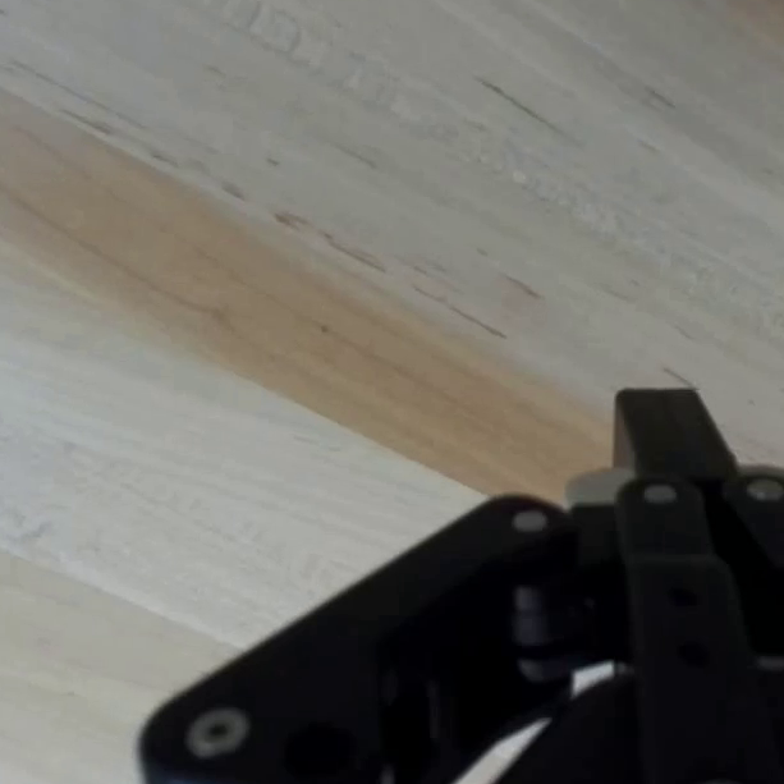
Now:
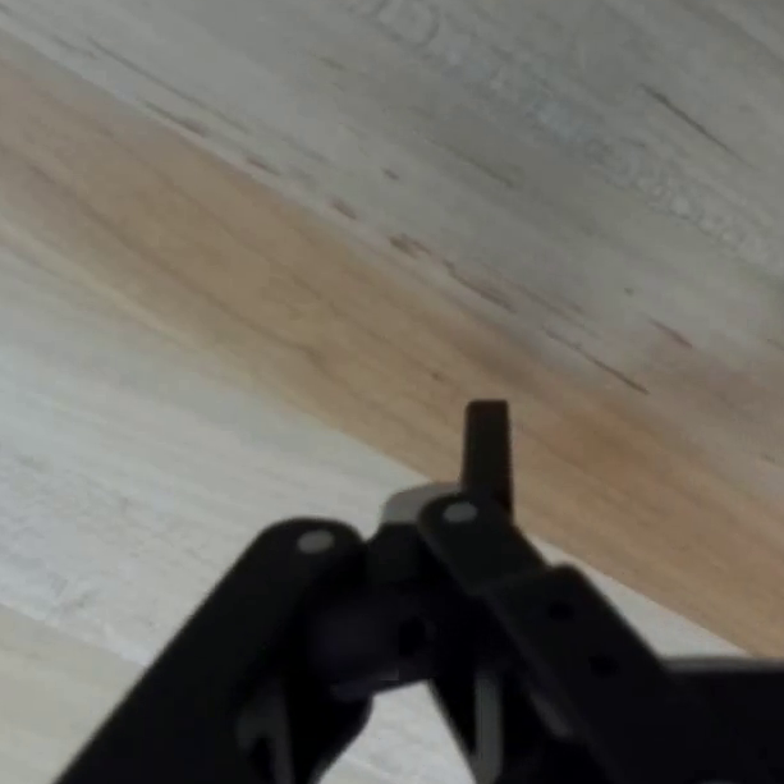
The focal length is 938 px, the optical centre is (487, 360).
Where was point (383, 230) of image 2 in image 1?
[268, 208]
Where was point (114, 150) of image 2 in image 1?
[37, 149]
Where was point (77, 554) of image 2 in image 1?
[31, 491]
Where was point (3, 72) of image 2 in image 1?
out of view
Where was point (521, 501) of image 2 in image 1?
[406, 434]
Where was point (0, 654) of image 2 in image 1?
out of view
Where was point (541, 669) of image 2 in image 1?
on the gripper
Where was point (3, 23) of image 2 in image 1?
out of view
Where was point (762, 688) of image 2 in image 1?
on the gripper
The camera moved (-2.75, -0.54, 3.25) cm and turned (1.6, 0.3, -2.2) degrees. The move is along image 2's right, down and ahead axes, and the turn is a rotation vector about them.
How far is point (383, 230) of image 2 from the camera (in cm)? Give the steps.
Match in image 1: (268, 208)
Lens distortion: small
Corrected for the turn = (268, 208) rotated by (-1.6, -0.3, 2.2) degrees = (269, 226)
Disparity in x = 269 - 383 = -114 px
Pixels from centre = 269 - 487 = -218 px
Depth = (focal length × move right - pixels from centre × move ahead) / disparity = (938 × (-2.75) - (-218) × 3.25) / (-114) = (-2579.5 - (-708.5)) / (-114) = -1871 / (-114) = 16.4 cm
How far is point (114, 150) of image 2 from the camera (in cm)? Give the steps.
Match in image 1: (37, 149)
Lens distortion: small
Corrected for the turn = (37, 149) rotated by (-1.6, -0.3, 2.2) degrees = (42, 159)
Disparity in x = 42 - 114 = -72 px
Pixels from centre = 42 - 487 = -445 px
Depth = (focal length × move right - pixels from centre × move ahead) / disparity = (938 × (-2.75) - (-445) × 3.25) / (-72) = (-2579.5 - (-1446.25)) / (-72) = -1133.25 / (-72) = 15.7 cm
